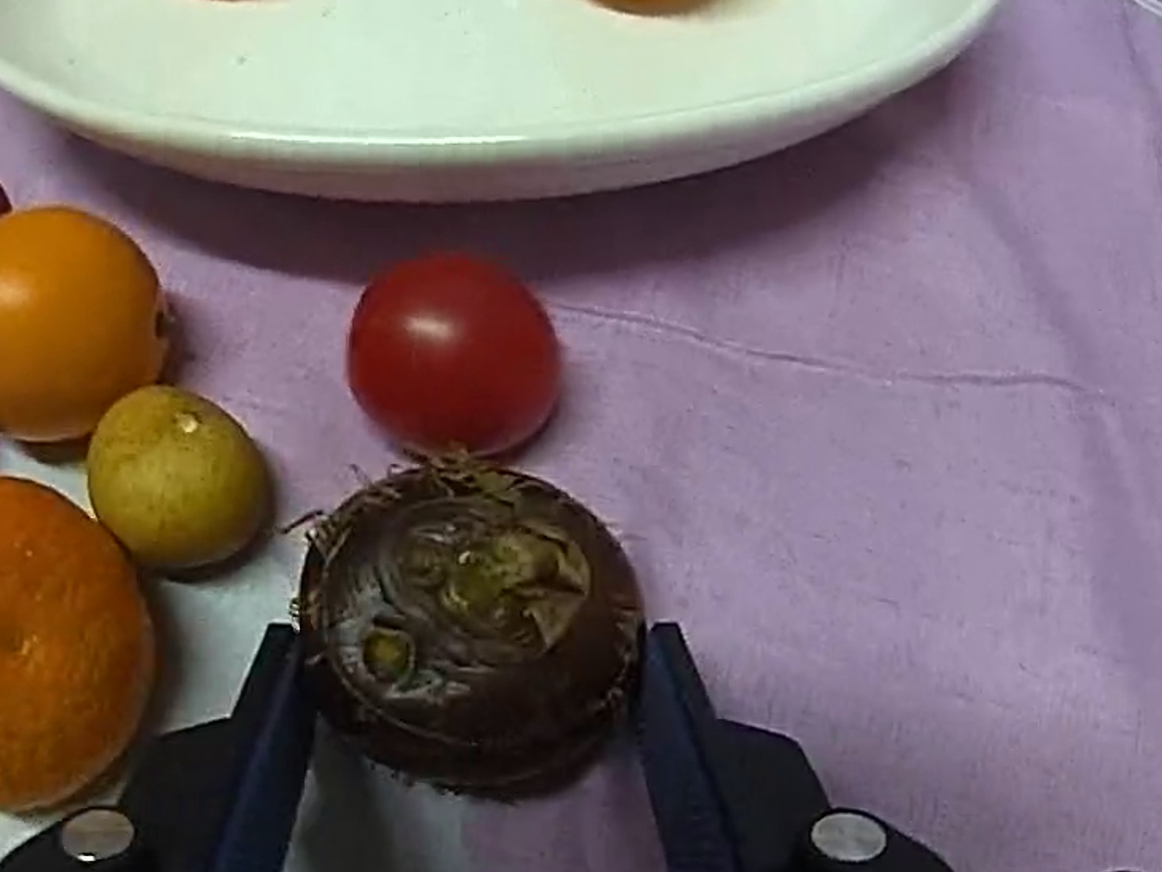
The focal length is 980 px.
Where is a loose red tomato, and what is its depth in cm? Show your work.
Position in the image: (451, 354)
Edges: (345, 355), (563, 355)
Size in the image = 563 - 345 = 218 px
Physical size ~ 3.1 cm
Depth = focal length * physical size / size in the image = 980 * 3.1 / 218 = 13.9 cm
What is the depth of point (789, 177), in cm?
17.8
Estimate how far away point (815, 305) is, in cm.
16.2
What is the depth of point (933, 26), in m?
0.158
